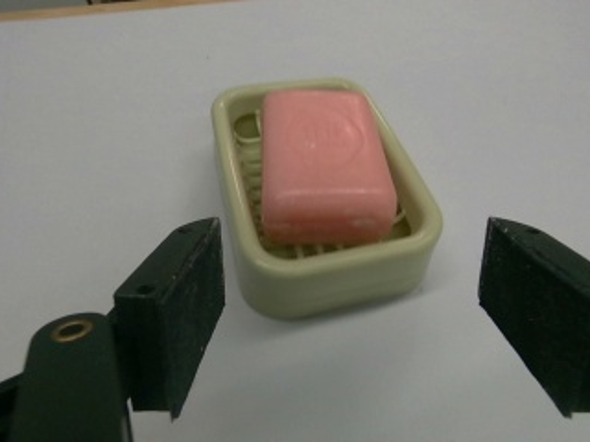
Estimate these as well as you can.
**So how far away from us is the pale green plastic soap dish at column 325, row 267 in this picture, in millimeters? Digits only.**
146

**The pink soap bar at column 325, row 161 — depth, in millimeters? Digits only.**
161

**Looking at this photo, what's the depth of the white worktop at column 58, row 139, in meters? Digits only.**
0.234

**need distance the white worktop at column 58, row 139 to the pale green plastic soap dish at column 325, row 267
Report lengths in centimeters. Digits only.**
18.3

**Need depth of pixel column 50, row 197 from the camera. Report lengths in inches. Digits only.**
8.1

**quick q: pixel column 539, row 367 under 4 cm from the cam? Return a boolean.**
False

